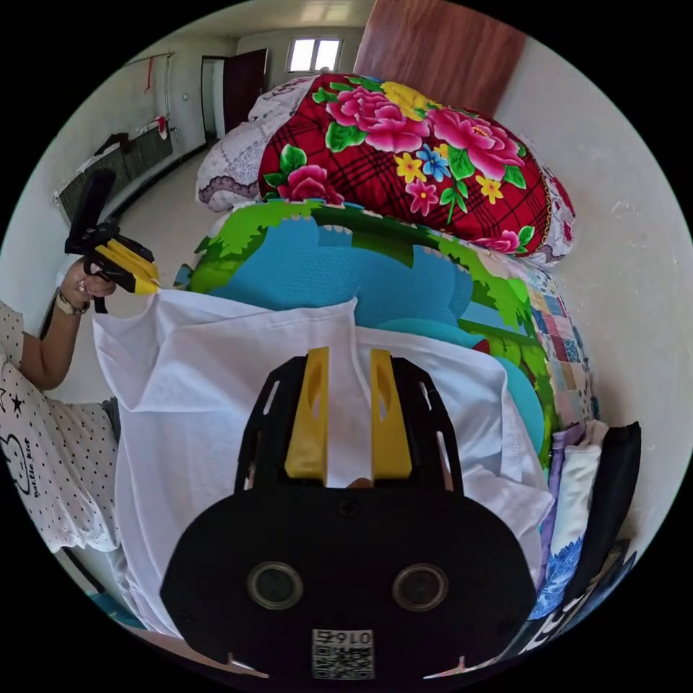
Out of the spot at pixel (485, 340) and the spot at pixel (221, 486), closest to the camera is the spot at pixel (221, 486).
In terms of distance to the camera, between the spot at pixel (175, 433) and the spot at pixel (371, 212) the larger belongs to the spot at pixel (371, 212).
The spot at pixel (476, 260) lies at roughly 36.7 cm from the camera.
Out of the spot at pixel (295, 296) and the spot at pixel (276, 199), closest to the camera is the spot at pixel (295, 296).
